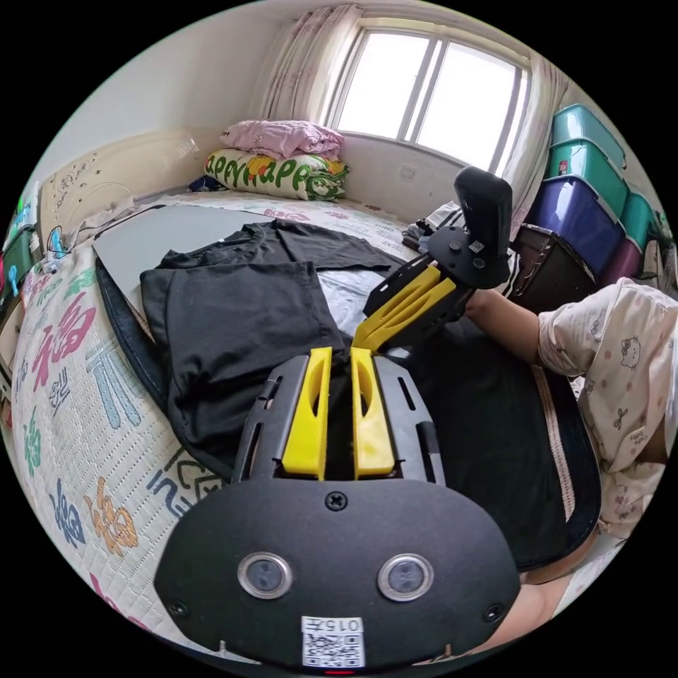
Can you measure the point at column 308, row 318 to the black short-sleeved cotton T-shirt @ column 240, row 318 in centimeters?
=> 9.7
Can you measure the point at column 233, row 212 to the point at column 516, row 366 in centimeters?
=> 106.3
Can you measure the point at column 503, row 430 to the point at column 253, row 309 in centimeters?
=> 42.2
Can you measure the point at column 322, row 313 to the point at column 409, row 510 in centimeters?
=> 27.6
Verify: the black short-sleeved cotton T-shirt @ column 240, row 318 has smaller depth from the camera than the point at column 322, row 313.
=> Yes
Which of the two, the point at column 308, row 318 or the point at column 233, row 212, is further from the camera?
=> point at column 233, row 212
